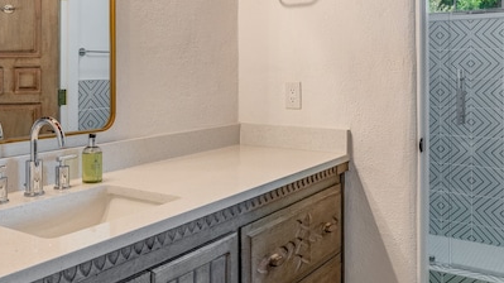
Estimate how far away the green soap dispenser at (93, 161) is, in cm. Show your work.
Endpoints: (92, 133), (92, 183)
True size ≈ 15.3 cm
Apparent size = 183 - 133 = 50 px
Focal length ≈ 520 px
Distance = focal length · true size / apparent size = 520 · 15.3 / 50 = 159.1 cm
